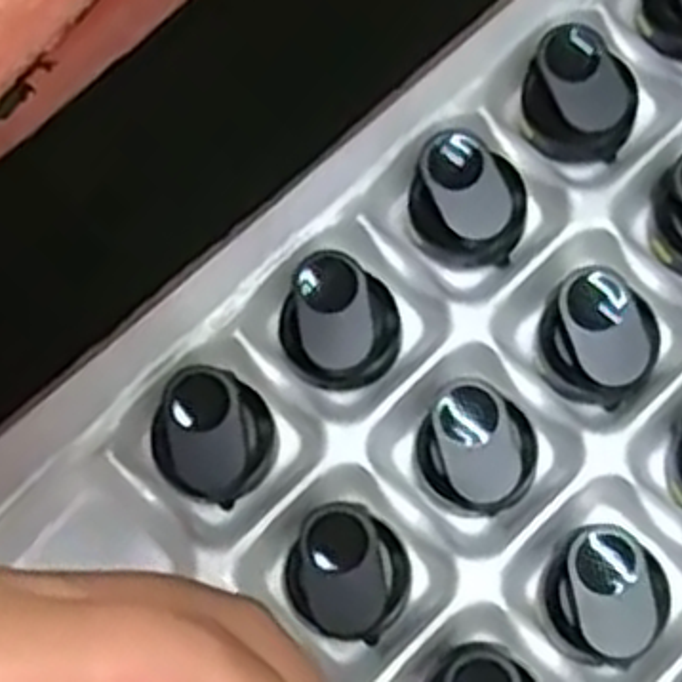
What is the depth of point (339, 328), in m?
0.29
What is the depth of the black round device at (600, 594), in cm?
28.3
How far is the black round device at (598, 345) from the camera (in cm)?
29.8
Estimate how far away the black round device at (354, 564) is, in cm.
28.7
